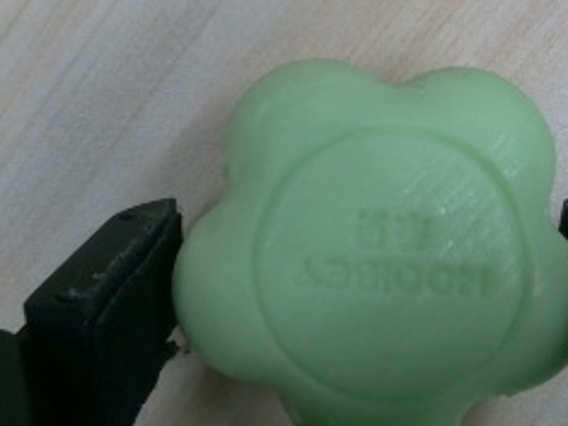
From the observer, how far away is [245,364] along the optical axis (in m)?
0.071

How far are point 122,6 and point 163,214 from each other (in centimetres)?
5.0

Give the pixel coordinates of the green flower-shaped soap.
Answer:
(385, 277)

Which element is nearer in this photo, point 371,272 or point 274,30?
point 371,272

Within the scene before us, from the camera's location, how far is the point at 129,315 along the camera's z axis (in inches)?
2.89

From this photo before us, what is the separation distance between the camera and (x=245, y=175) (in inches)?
2.81

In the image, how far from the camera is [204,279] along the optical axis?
0.071m

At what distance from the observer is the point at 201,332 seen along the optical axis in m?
0.072

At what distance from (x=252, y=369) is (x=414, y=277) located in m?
0.025

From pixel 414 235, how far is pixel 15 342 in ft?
0.168

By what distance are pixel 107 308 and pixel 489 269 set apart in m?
0.049

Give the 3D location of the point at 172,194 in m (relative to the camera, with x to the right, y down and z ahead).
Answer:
(-0.023, -0.004, 0.110)

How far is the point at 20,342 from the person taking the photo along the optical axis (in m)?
0.068

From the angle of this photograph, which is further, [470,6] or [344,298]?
[470,6]

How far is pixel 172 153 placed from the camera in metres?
0.109

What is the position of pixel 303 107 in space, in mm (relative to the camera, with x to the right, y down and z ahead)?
(3, -14, 70)

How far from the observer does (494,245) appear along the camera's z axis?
2.62 inches
